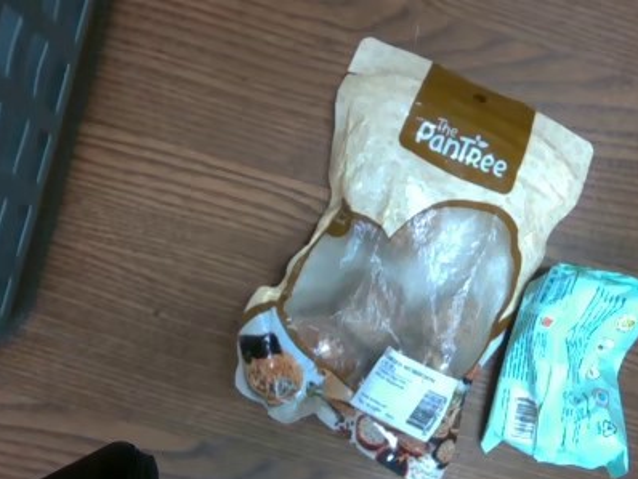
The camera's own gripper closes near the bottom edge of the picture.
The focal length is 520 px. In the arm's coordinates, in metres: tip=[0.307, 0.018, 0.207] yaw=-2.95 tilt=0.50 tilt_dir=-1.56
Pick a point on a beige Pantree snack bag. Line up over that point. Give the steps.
Beige Pantree snack bag: at (369, 337)
Spot straight below the gripper: (362, 365)
Offset right in the picture: about 0.004 m
Offset up in the picture: about 0.015 m
Picture right, in the arm's axes = (cos(yaw), sin(yaw)) = (cos(-2.95), sin(-2.95)) = (-0.982, -0.190)
Picture up, in the arm's axes = (-sin(yaw), cos(yaw)) = (0.190, -0.982)
Move = offset right * picture right + offset up * picture up = 0.004 * (-0.982, -0.190) + 0.015 * (0.190, -0.982) = (-0.001, -0.015) m
Target = tip + move = (0.307, 0.018) + (-0.001, -0.015) = (0.306, 0.003) m
Length of the move = sqrt((-0.001)^2 + (-0.015)^2) = 0.015 m
Lined up before moving (within 0.02 m)? 0.015 < 0.02, so yes
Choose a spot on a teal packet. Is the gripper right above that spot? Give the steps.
Teal packet: at (590, 309)
Spot straight below the gripper: (362, 365)
Offset right in the picture: about 0.125 m
Offset up in the picture: about 0.030 m
Picture right, in the arm's axes = (cos(yaw), sin(yaw)) = (cos(-2.95), sin(-2.95)) = (-0.982, -0.190)
Picture up, in the arm's axes = (-sin(yaw), cos(yaw)) = (0.190, -0.982)
Move = offset right * picture right + offset up * picture up = 0.125 * (-0.982, -0.190) + 0.030 * (0.190, -0.982) = (-0.117, -0.053) m
Target = tip + move = (0.307, 0.018) + (-0.117, -0.053) = (0.190, -0.035) m
Length of the move = sqrt((-0.117)^2 + (-0.053)^2) = 0.128 m
Lined up (within 0.02 m)? 0.128 >= 0.02, so no
